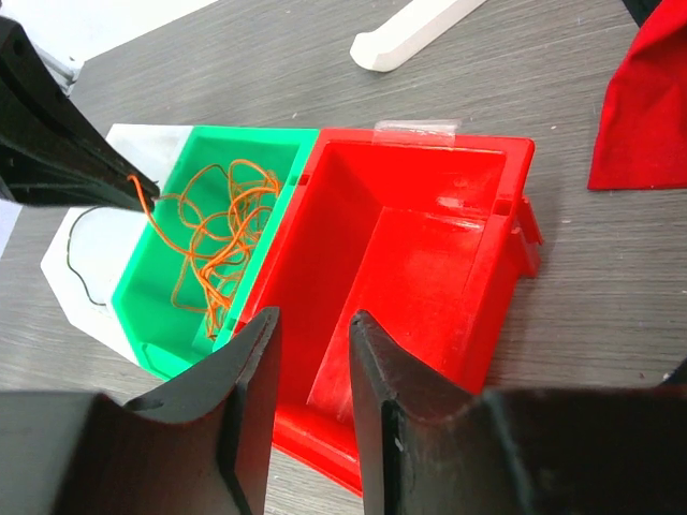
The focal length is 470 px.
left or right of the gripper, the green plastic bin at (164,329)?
Left.
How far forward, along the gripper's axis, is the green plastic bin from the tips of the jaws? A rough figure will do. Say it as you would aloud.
Four inches.
